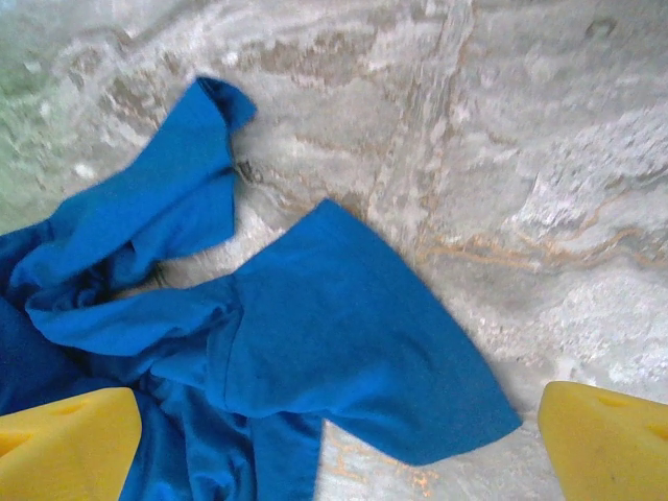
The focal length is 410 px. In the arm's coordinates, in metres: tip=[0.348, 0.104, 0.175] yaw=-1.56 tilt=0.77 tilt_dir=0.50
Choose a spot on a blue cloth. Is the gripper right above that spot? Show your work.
Blue cloth: at (324, 329)
Spot straight below the gripper: (450, 365)
Offset right in the image ~ -0.078 m
Offset up in the image ~ 0.023 m
Image right, in the arm's axes = (cos(yaw), sin(yaw)) = (cos(-1.56), sin(-1.56)) = (0.011, -1.000)
Image up, in the arm's axes = (-sin(yaw), cos(yaw)) = (1.000, 0.011)
Move = offset right * image right + offset up * image up = -0.078 * (0.011, -1.000) + 0.023 * (1.000, 0.011) = (0.022, 0.078) m
Goal = tip + move = (0.348, 0.104) + (0.022, 0.078) = (0.370, 0.182) m
Distance to move = sqrt(0.022**2 + 0.078**2) = 0.081 m
Lined up (within 0.02 m)? 0.081 >= 0.02, so no
